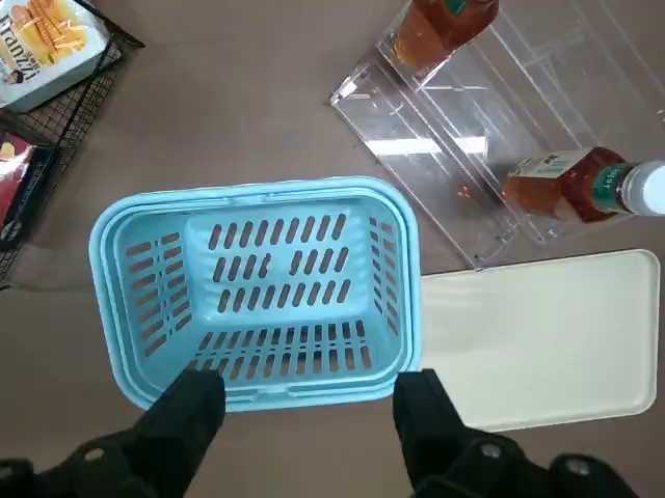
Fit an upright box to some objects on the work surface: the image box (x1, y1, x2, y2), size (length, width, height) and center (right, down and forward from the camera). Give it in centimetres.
light blue plastic basket: [89, 177, 422, 411], [31.7, 23.0, 18.0], [-7.2, 3.8, 48.8] cm

